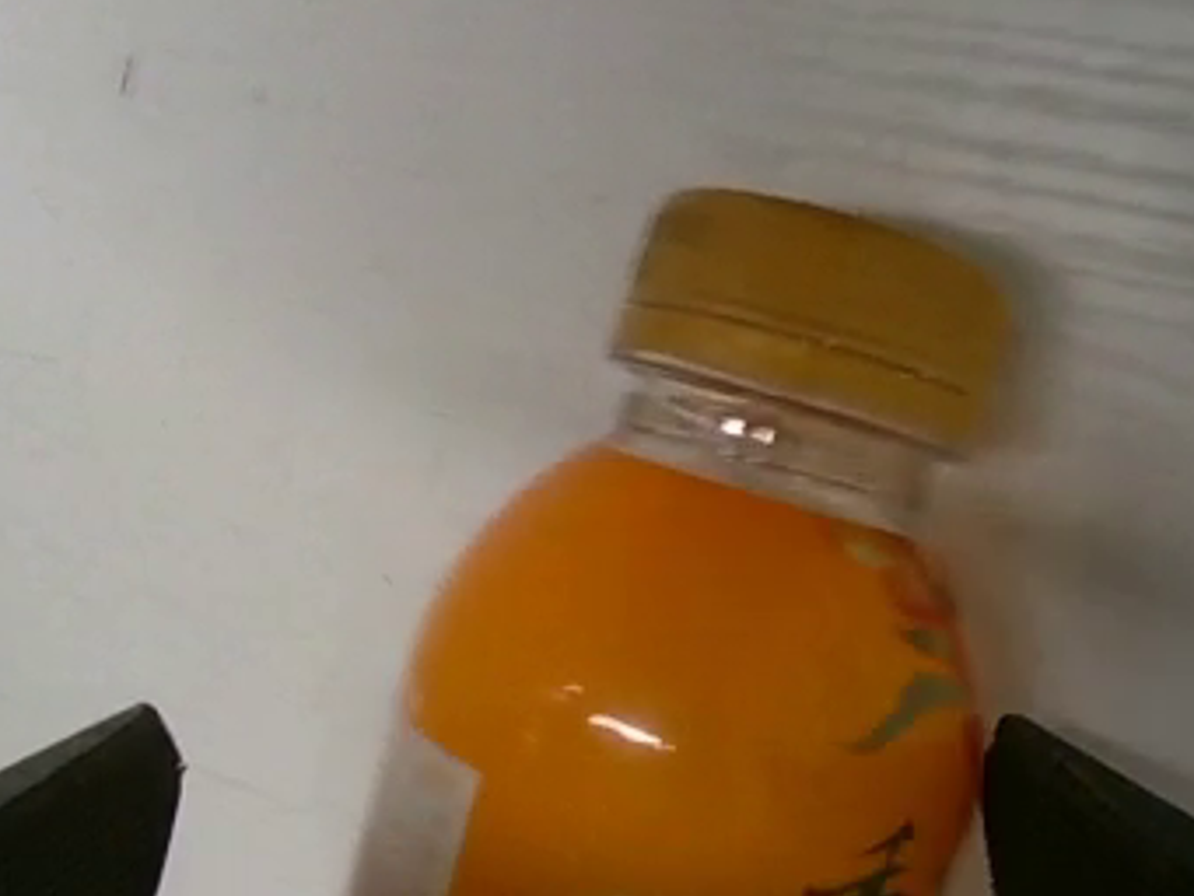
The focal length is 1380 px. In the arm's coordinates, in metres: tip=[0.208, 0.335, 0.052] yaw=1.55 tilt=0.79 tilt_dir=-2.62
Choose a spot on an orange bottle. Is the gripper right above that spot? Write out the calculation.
Orange bottle: at (677, 785)
Spot straight below the gripper: (576, 747)
Offset right in the picture ≈ 0.022 m
Offset up in the picture ≈ 0.006 m (measured parallel to the ground, though from here the point appears below the landing spot)
Picture right, in the arm's axes = (cos(yaw), sin(yaw)) = (cos(1.55), sin(1.55)) = (0.021, 1.000)
Picture up, in the arm's axes = (-sin(yaw), cos(yaw)) = (-1.000, 0.021)
Move = offset right × picture right + offset up × picture up = 0.022 × (0.021, 1.000) + 0.006 × (-1.000, 0.021) = (-0.006, 0.022) m
Target = tip + move = (0.208, 0.335) + (-0.006, 0.022) = (0.202, 0.357) m
Length of the move = √((-0.006)² + 0.022²) = 0.023 m
Lined up (within 0.02 m)? 0.023 ≥ 0.02, so no
